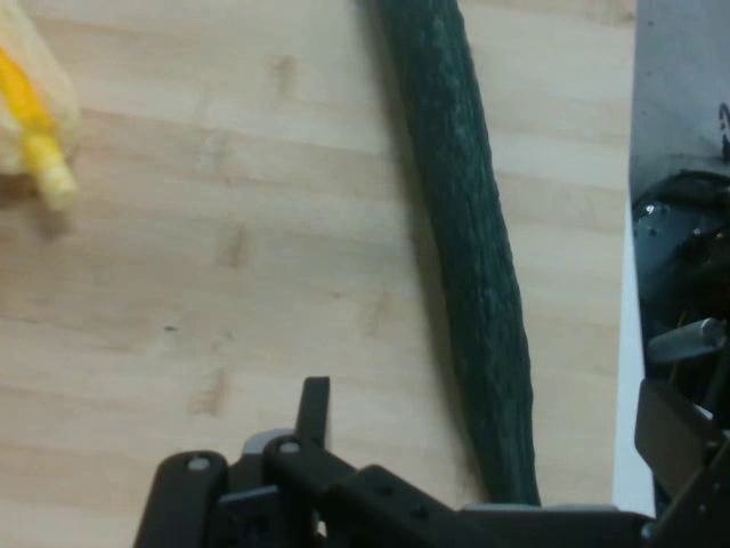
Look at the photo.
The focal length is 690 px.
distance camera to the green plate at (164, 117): Green plate not visible
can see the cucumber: Yep
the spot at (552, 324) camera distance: 0.34 meters
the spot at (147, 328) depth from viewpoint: 0.33 meters
